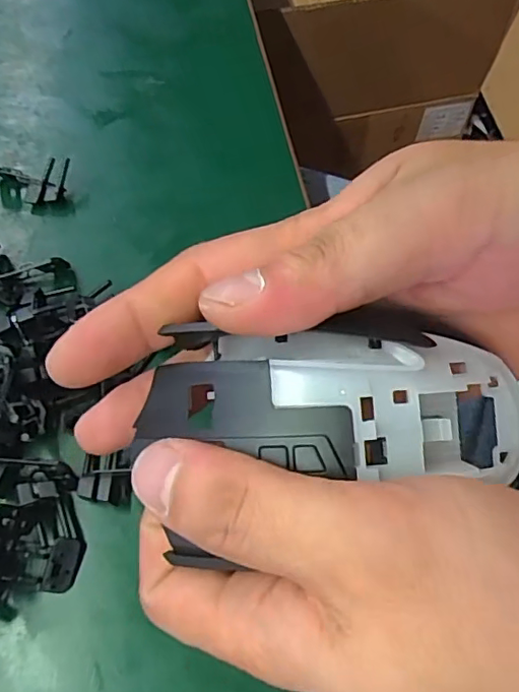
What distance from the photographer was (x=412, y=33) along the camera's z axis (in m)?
0.632

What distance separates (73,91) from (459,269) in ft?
0.947

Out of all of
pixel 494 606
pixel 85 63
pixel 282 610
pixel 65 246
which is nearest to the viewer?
pixel 494 606

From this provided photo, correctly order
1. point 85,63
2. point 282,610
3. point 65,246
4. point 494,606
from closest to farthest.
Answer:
point 494,606 → point 282,610 → point 65,246 → point 85,63

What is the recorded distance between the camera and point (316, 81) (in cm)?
68.1

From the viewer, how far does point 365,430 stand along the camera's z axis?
15.0 centimetres

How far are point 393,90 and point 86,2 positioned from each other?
45.5 cm

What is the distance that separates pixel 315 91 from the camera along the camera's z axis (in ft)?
2.279

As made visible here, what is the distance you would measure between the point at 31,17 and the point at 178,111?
0.405 feet

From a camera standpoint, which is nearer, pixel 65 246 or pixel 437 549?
pixel 437 549

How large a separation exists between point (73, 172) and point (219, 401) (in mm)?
210

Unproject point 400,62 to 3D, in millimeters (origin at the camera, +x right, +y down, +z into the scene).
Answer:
(170, -342, 673)

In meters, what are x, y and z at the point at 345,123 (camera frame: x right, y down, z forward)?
(0.115, -0.296, 0.748)

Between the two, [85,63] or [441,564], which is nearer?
[441,564]

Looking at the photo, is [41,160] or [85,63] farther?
[85,63]

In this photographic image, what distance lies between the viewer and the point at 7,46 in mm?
356

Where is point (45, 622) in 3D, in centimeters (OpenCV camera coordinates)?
(-8.2, 10.6, 22.5)

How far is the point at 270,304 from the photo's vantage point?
14.6cm

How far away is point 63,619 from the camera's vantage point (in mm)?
225

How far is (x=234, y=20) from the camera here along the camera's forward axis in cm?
37.6

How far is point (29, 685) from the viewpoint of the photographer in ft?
0.706

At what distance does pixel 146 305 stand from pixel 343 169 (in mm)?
694
